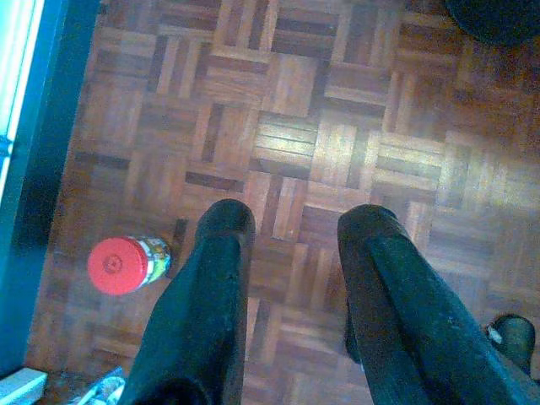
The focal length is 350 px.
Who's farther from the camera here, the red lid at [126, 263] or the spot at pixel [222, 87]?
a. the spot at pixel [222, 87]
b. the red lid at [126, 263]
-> a
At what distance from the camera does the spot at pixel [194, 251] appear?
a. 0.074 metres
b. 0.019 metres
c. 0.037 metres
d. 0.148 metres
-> a
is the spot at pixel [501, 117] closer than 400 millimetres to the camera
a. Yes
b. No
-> b
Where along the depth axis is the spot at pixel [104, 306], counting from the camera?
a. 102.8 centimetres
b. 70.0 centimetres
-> b
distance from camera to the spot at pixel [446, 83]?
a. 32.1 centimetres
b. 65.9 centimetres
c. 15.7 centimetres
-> b
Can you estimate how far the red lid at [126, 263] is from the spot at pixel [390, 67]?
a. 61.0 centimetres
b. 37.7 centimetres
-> a
